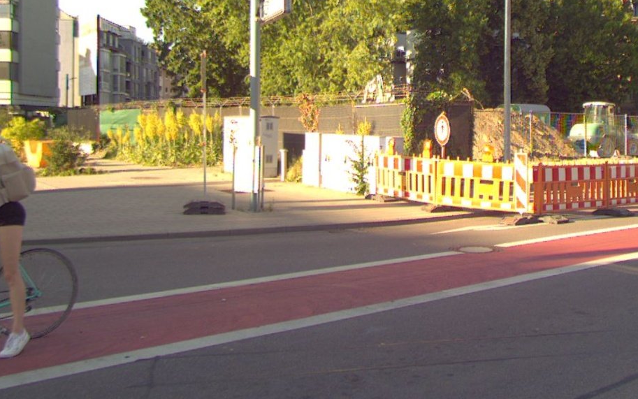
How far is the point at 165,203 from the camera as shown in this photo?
567 inches

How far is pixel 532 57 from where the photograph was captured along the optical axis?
171ft

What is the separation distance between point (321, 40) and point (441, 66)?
1078 centimetres

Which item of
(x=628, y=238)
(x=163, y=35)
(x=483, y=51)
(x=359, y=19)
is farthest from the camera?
(x=163, y=35)

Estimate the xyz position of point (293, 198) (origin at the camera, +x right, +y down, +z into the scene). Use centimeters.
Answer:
(-55, -2, 1553)

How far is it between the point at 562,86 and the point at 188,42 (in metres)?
30.0

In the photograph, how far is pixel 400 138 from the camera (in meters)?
16.0

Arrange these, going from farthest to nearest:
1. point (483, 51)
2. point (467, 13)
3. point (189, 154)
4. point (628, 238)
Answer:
point (483, 51), point (467, 13), point (189, 154), point (628, 238)

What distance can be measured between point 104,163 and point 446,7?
30326mm

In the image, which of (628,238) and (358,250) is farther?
(628,238)

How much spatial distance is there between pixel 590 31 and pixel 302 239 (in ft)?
164

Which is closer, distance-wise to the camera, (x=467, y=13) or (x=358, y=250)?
(x=358, y=250)

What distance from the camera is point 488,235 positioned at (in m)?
11.0

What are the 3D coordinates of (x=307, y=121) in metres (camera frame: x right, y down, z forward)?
(-0.39, -2.51, 23.03)

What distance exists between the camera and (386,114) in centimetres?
1967

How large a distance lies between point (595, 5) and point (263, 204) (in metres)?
47.8

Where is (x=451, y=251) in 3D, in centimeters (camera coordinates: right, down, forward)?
(182, 68, 941)

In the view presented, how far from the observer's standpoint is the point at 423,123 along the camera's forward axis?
62.9ft

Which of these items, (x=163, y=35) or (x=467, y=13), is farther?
(x=163, y=35)

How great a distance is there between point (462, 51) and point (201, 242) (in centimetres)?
4115

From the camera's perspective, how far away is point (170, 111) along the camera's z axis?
95.3 ft

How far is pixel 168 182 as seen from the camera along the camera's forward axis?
61.5 feet

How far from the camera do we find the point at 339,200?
1533cm
